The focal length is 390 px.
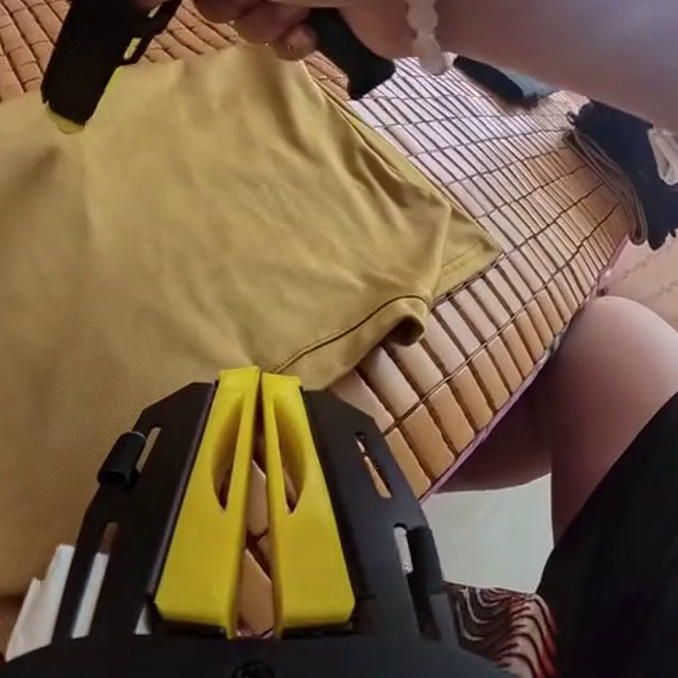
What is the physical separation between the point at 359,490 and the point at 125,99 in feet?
0.98

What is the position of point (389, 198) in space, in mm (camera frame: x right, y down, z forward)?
(37, -98, 268)

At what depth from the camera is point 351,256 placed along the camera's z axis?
230 millimetres

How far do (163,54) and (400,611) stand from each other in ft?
1.34

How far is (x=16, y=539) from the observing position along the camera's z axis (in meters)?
0.10

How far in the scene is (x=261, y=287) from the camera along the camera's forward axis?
196 millimetres

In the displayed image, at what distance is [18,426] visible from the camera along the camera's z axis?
0.12 m

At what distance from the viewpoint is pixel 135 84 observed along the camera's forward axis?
0.795 feet

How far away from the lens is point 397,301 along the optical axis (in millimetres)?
214

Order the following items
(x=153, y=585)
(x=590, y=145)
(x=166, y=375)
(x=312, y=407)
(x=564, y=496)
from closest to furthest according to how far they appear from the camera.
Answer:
(x=153, y=585), (x=312, y=407), (x=166, y=375), (x=564, y=496), (x=590, y=145)

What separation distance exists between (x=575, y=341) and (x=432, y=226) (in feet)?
0.60

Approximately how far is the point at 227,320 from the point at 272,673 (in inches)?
6.12

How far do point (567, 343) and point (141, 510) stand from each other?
370 millimetres

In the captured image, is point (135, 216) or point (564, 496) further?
point (564, 496)

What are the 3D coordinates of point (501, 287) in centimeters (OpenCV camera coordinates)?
(12.2, -3.9, 28.4)

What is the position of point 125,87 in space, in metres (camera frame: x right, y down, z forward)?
(-0.153, -0.198, 0.237)

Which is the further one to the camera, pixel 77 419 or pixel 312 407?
pixel 77 419

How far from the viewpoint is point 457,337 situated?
241 mm

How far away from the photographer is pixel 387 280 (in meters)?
0.23

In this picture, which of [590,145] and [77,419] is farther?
[590,145]

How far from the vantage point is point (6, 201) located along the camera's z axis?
0.16m

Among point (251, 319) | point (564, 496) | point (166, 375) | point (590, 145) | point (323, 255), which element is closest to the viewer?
point (166, 375)

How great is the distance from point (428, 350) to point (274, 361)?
0.09 meters
